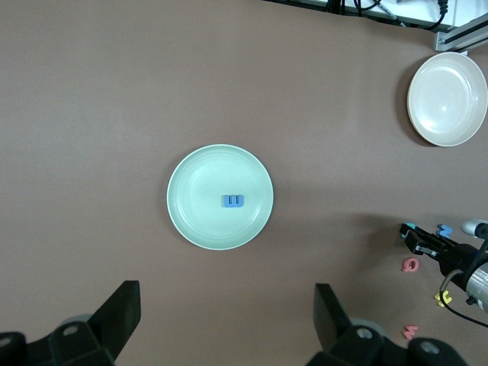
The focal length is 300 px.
| the green plate at [219, 197] breadth | 200 mm. |
| the cream plate at [447, 99] depth estimate | 648 mm. |
| the green plate at [219, 197] range from camera | 571 mm. |
